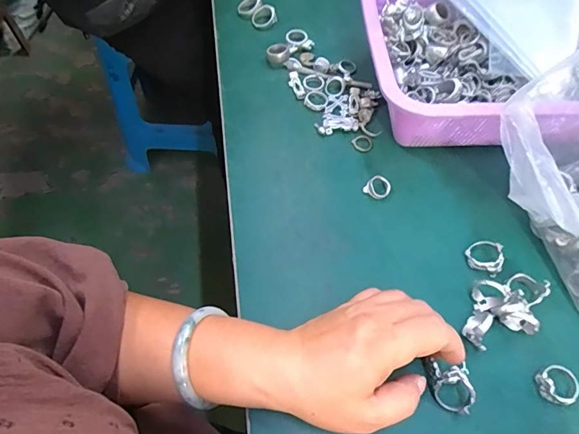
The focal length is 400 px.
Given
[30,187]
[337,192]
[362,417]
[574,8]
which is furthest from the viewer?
[30,187]

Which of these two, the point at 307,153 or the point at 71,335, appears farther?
the point at 307,153

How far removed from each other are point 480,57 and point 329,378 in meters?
0.350

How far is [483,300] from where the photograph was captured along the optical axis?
12.86 inches

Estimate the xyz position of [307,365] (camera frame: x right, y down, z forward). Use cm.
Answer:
(1.0, 9.1, 24.7)

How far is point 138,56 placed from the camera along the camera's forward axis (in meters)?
0.854

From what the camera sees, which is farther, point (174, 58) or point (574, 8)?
point (174, 58)

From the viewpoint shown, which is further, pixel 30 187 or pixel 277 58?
pixel 30 187

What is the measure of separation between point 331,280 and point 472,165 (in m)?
0.182

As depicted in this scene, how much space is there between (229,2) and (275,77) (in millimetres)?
160

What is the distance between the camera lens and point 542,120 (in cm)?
32.6

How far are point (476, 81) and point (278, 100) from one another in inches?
7.90

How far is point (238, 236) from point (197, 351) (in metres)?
0.113

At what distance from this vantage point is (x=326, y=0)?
20.78 inches

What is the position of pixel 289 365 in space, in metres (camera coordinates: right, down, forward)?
(0.000, 0.092, 0.250)

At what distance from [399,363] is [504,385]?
0.362 ft

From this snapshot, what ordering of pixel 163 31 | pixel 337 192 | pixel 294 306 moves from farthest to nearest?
1. pixel 163 31
2. pixel 337 192
3. pixel 294 306

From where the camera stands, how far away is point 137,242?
1.150m

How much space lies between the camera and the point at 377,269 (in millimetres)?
342

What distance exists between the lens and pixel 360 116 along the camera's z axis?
419 millimetres

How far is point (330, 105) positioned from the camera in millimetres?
427

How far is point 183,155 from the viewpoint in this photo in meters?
1.184

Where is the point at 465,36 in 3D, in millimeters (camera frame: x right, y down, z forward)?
(188, -194, 446)
